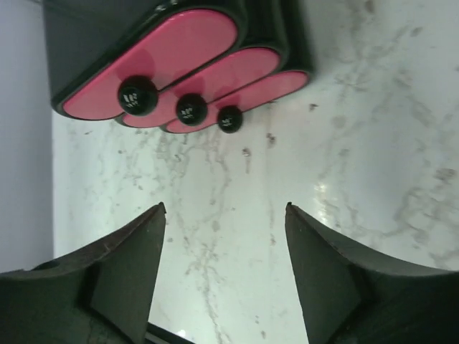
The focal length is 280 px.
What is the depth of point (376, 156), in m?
0.249
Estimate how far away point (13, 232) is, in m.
0.651
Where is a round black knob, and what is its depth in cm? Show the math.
Location: (138, 93)
Edge pixels: (117, 96), (158, 96)
Span in pixels = 158 − 117 = 41 px
Actual span ≈ 2.8 cm
Depth = focal length × actual span ÷ span in pixels = 280 × 2.8 ÷ 41 = 19.1 cm
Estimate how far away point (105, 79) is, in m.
0.201
